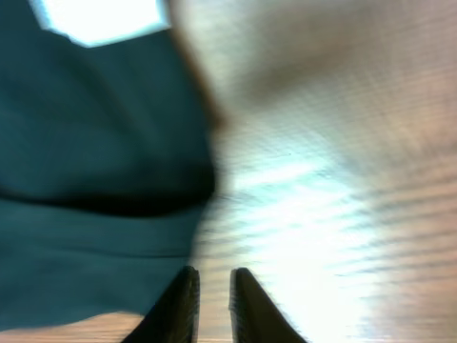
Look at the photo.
If the camera turned away from the garment at (62, 172) by mistake, from which edge of the view would the garment at (62, 172) leave, left or right?
left
If you swept your gaze across the photo from one side edge to the other, which edge, right or left, should you start from to reach the garment at (62, 172) as early as possible?
left
